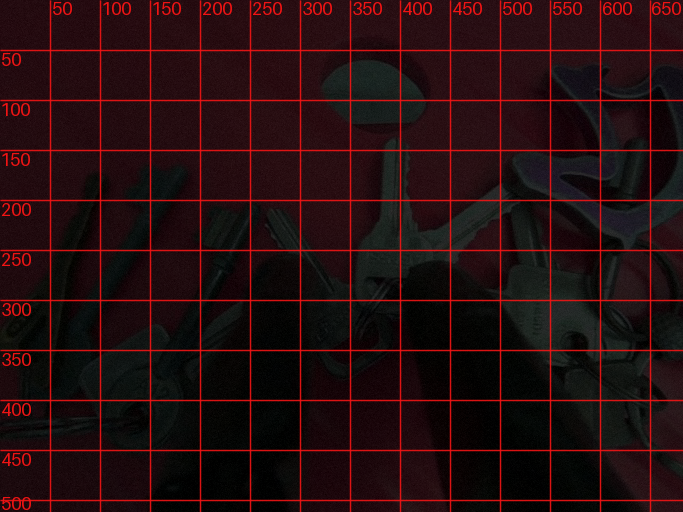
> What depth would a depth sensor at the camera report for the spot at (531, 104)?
Around 12.1 centimeters.
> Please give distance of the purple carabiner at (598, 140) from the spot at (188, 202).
That's roughly 11.2 centimeters.
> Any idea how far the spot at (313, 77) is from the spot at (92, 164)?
6.8 centimeters or so.
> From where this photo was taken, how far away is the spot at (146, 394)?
Close to 10.3 centimeters.
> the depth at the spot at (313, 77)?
It's roughly 12.5 centimeters from the lens.
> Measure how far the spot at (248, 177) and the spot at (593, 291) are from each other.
Around 9.5 centimeters, point to point.
